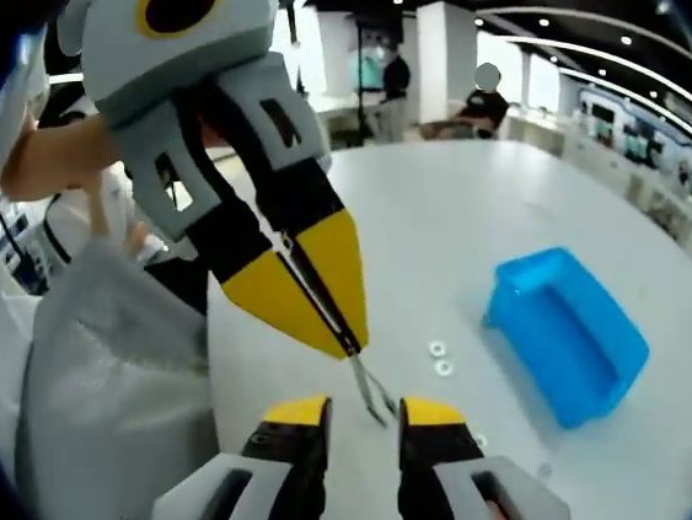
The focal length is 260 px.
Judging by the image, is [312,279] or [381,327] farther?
[381,327]

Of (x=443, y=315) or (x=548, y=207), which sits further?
(x=548, y=207)

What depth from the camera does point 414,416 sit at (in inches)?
3.20

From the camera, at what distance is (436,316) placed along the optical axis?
24.5 centimetres

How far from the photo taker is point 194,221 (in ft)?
0.239

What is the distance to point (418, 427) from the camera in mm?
74

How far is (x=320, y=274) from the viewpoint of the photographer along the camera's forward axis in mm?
82

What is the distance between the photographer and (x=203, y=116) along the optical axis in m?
0.088

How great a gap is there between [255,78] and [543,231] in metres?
0.455

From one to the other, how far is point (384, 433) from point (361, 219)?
30.3 centimetres

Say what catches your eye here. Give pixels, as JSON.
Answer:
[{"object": "tweezers", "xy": [325, 314]}]

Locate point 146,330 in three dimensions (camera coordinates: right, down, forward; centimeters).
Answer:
(-20.9, 6.9, 20.6)

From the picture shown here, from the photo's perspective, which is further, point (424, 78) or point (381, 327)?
point (424, 78)

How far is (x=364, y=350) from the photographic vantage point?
8.79 inches

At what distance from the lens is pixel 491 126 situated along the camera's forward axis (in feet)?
5.784

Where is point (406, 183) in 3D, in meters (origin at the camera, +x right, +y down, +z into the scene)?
(0.118, -0.153, 0.494)

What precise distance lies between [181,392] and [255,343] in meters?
0.096

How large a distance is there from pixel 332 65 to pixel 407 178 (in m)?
3.221
